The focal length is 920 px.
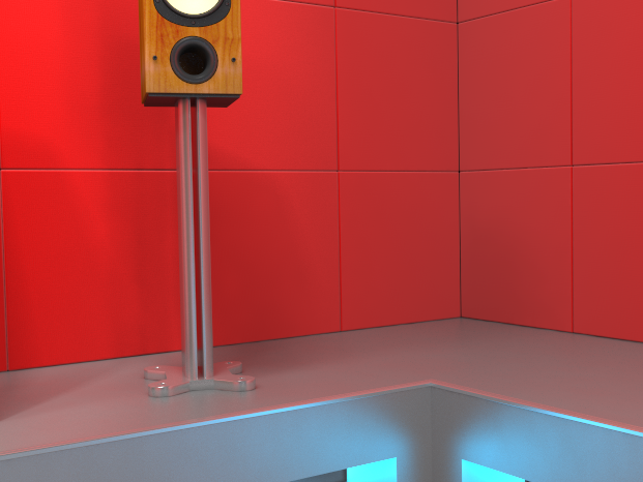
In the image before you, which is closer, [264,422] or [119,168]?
[264,422]

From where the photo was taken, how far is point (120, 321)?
2467 mm

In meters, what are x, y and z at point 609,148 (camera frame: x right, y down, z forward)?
(0.82, -0.26, 2.58)

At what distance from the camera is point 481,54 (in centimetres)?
299

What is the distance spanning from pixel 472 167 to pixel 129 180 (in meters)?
1.17

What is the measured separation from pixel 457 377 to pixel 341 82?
1.12m

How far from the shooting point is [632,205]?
8.25 ft

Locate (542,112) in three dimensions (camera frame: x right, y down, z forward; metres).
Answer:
(0.68, -0.39, 2.79)

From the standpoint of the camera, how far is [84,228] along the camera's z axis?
94.8 inches

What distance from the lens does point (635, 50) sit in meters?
2.49

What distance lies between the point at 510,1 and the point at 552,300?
0.95 m

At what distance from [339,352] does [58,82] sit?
101cm

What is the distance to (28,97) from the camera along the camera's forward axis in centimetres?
232

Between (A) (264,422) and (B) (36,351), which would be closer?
(A) (264,422)

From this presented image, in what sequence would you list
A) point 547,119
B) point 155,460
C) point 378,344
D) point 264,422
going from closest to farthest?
point 155,460 < point 264,422 < point 378,344 < point 547,119

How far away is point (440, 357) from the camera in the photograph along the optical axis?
93.0 inches

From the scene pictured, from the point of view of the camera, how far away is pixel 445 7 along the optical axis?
306cm

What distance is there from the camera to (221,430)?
175 centimetres

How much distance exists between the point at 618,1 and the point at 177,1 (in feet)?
4.19

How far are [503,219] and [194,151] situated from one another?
4.02ft

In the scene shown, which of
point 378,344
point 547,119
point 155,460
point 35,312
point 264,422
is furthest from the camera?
point 547,119

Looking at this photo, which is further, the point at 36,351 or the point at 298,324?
the point at 298,324

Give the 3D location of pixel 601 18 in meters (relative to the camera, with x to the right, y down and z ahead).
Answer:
(0.79, -0.63, 2.58)
